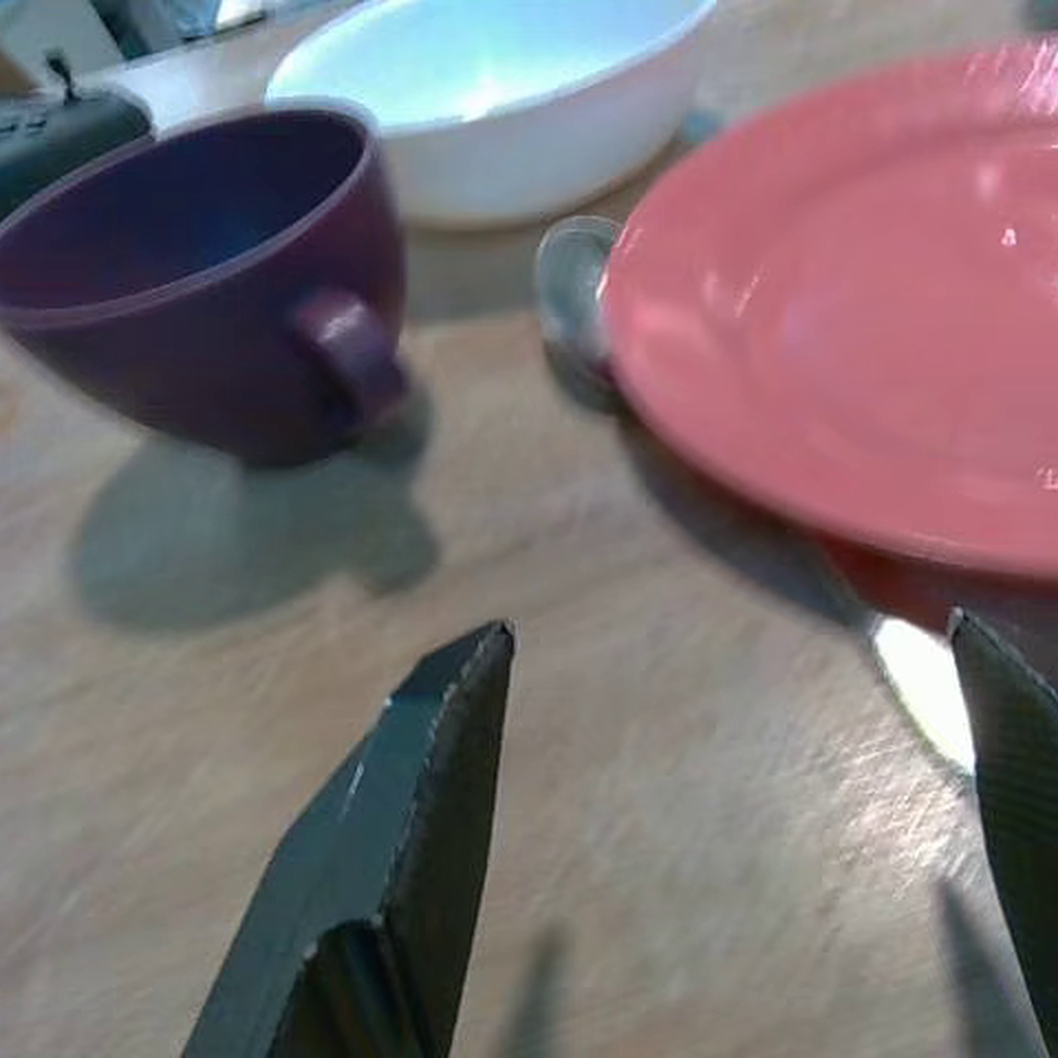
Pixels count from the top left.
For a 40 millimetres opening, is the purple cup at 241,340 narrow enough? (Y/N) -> N
